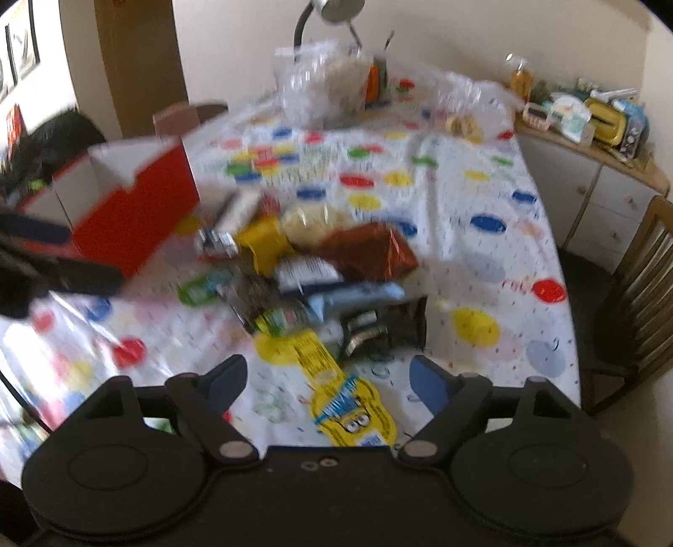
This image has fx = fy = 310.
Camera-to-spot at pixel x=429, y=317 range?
About 27.7 cm from the camera.
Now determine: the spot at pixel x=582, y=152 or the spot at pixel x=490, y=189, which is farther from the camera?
I'd go with the spot at pixel x=582, y=152.
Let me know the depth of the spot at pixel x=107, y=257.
Approximately 28.6 cm.
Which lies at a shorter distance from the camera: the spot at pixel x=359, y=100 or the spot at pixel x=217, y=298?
It looks like the spot at pixel x=217, y=298 is nearer.
